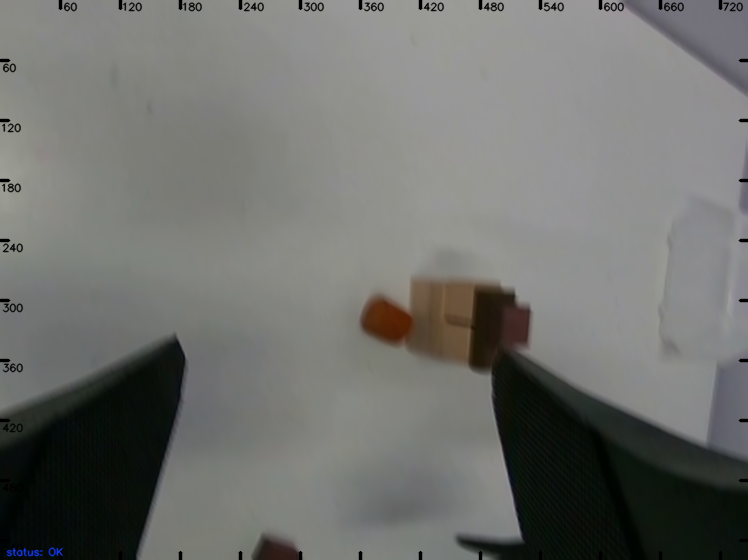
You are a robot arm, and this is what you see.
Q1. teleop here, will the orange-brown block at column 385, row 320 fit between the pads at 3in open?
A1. Yes

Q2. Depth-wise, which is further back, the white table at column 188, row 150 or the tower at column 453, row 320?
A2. The tower

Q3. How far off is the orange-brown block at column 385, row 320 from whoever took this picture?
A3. 17.1in

